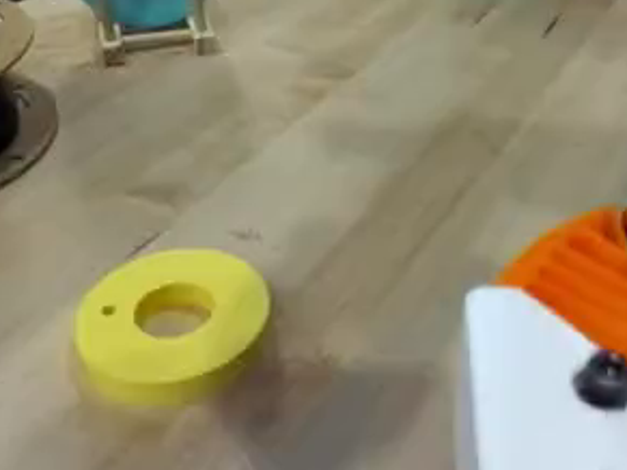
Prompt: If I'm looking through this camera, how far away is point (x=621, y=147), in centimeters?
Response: 50.3

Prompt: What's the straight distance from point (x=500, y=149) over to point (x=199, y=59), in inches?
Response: 10.0

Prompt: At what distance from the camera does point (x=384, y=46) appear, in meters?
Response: 0.632

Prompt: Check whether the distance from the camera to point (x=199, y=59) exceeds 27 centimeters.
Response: yes

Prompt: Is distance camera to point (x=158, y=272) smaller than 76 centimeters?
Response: yes

